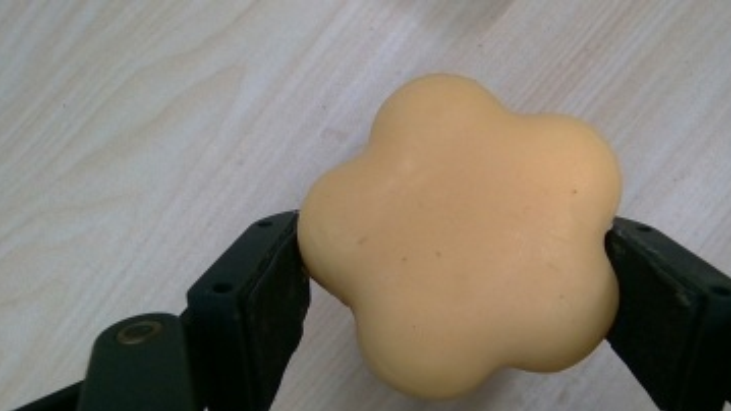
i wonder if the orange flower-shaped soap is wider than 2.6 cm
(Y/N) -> Y
